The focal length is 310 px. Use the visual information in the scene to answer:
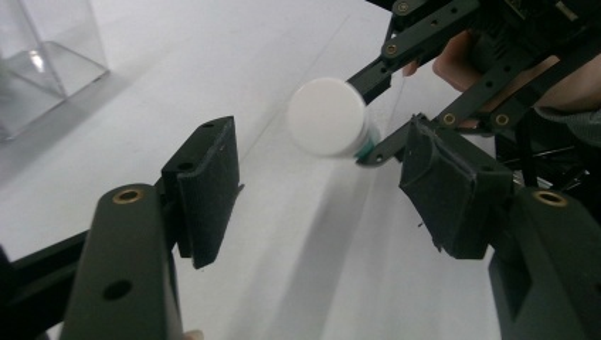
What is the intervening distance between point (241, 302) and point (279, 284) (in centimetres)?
2.3

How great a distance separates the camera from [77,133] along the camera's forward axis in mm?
200

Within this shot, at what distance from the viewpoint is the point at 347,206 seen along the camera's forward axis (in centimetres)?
21.9

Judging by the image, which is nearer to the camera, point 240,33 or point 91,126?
point 91,126

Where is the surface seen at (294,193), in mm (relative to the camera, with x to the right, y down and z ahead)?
(-4, 16, 215)

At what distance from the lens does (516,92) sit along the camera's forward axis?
141mm

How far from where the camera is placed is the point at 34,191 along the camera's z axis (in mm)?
173

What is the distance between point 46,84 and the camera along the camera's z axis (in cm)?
19.3

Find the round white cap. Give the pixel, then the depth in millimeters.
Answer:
[326,118], 135 millimeters

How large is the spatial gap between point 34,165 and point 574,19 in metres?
0.290

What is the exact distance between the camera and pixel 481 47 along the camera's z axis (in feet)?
0.556

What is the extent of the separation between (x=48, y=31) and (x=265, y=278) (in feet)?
0.628

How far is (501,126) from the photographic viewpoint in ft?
0.461

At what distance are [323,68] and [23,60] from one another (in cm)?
22.9

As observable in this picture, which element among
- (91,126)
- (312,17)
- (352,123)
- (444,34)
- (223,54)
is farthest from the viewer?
(312,17)

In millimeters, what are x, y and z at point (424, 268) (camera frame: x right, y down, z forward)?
(83, 66, 206)

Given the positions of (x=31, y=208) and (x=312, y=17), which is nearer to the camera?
(x=31, y=208)

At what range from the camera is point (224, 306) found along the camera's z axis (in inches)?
6.40
